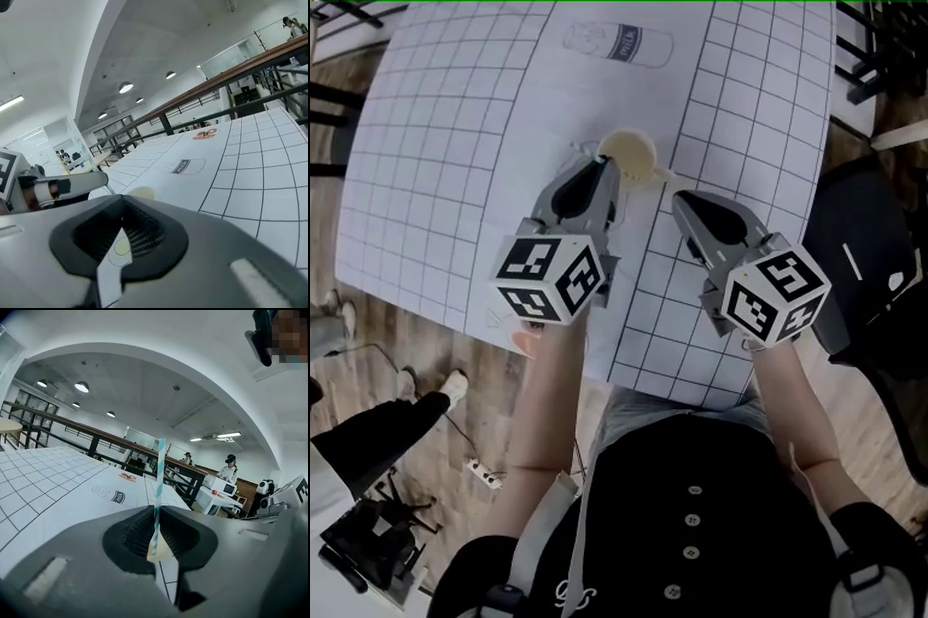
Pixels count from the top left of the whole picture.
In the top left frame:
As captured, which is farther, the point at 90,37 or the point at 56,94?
the point at 56,94

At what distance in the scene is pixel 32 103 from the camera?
1960mm

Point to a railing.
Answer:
[242,77]

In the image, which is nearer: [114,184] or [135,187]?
[135,187]

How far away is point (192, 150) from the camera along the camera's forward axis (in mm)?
498

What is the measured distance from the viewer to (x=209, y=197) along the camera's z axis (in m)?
0.248

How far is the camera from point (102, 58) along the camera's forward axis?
2.370 metres

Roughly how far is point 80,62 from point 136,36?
238.6 centimetres

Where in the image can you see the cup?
[142,193]

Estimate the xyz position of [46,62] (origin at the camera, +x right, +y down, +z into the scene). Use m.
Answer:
(-2.554, -2.307, 1.468)

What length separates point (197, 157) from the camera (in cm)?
43.0

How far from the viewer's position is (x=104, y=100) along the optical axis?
467.8 cm

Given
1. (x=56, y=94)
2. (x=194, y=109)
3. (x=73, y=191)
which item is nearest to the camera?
(x=73, y=191)

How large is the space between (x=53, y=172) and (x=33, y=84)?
277.2 centimetres

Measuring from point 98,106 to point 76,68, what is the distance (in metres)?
3.550

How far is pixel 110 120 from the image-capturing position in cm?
508.1

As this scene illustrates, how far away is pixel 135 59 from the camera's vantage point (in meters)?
3.373

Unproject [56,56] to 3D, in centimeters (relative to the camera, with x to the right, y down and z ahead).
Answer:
(-230.3, -247.3, 151.0)

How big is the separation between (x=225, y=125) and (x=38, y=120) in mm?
4149
